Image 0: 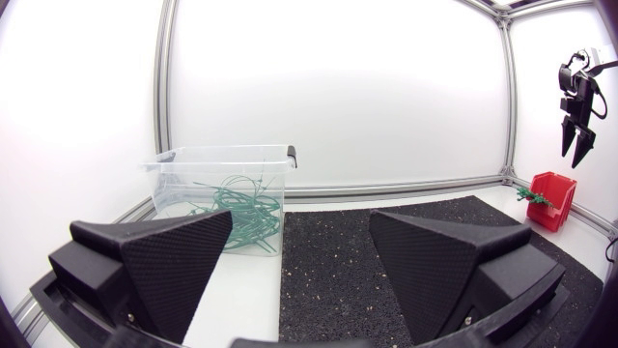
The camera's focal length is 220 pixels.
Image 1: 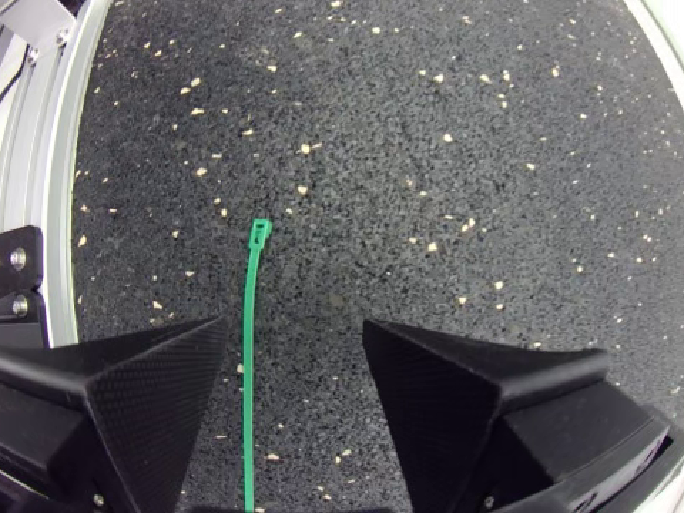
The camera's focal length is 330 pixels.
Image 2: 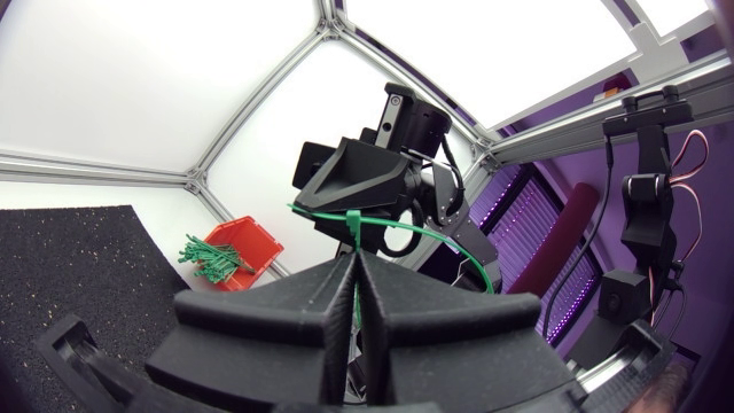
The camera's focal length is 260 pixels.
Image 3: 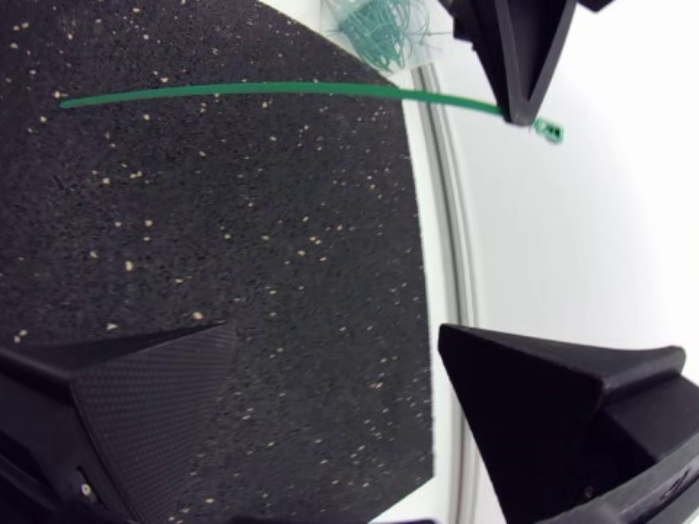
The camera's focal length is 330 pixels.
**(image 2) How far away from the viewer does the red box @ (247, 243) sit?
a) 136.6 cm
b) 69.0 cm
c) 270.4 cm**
b

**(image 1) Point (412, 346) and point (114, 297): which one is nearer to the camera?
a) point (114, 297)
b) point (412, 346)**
b

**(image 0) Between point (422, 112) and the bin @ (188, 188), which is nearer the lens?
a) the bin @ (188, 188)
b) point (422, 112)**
a

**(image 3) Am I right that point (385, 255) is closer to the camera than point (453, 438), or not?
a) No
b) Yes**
b

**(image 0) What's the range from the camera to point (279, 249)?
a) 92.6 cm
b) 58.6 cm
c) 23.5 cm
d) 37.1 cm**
d

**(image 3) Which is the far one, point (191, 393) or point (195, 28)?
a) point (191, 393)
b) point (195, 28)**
b

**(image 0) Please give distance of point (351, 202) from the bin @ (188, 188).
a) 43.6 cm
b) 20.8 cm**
a

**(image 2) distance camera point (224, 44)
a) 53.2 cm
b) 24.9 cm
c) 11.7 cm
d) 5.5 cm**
a

